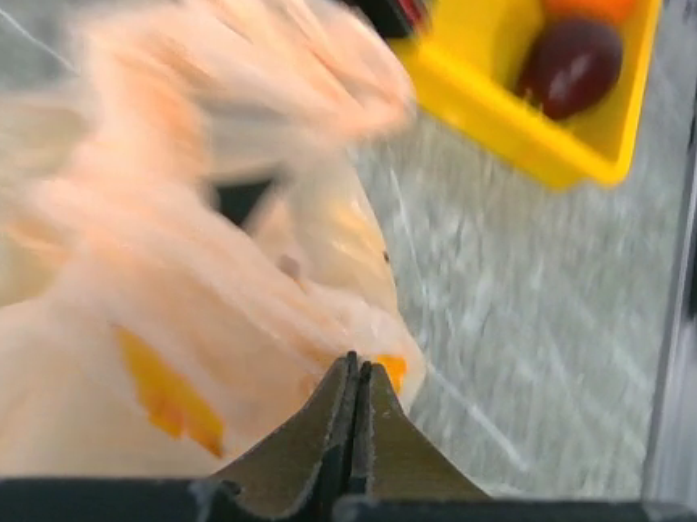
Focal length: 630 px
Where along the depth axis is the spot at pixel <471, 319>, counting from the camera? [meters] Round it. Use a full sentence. The distance between the lens and the spot at pixel <471, 319> is 0.43 metres.
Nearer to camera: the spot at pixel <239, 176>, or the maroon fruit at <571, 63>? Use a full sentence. Of the spot at pixel <239, 176> and the maroon fruit at <571, 63>, the one in front from the camera's view is the spot at pixel <239, 176>.
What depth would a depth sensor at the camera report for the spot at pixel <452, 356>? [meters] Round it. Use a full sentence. The distance between the lens and the spot at pixel <452, 356> is 0.42 metres.
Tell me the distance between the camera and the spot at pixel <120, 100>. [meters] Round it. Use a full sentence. Measured from the camera, the spot at pixel <120, 100> is 0.16 metres away.
